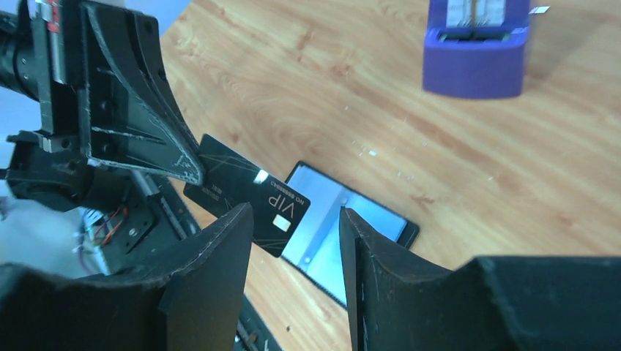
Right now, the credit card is 7.2 centimeters from the gripper tips.
